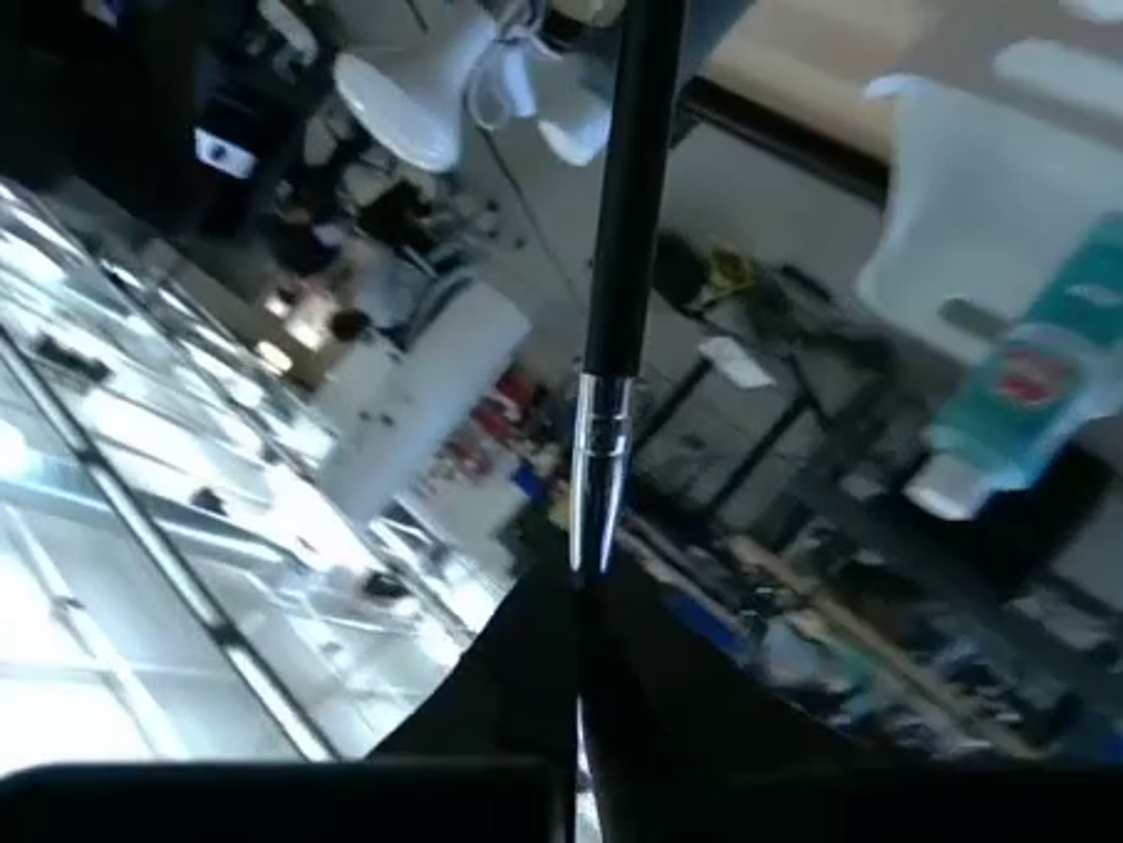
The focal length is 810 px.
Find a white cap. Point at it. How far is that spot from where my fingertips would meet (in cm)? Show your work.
Where the fingertips would meet: pixel (574, 594), depth ~ 11.0 cm
White cap: pixel (948, 487), depth ~ 38.1 cm
Forward = object depth - fingertip depth = 38.1 - 11.0 = 27.1 cm
Right of the fingertips ~ 20.4 cm
Down from the fingertips ~ -0.3 cm
Straight-line distance = sqrt(forward**2 + right**2 + down**2) = sqrt(27.1**2 + 20.4**2 + (-0.3)**2) = 33.9 cm
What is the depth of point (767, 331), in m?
3.250
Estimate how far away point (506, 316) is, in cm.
590.2
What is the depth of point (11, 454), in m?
3.722
